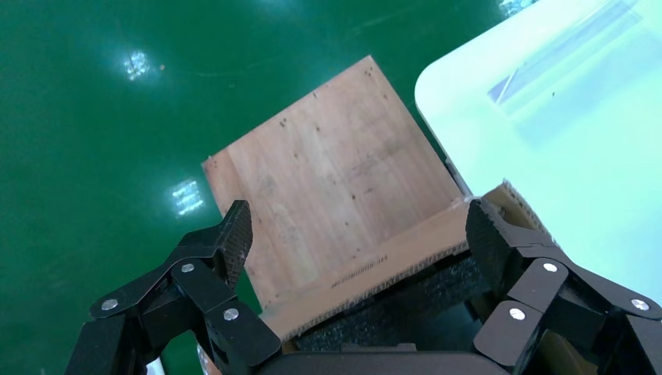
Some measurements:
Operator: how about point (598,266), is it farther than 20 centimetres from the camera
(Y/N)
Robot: Y
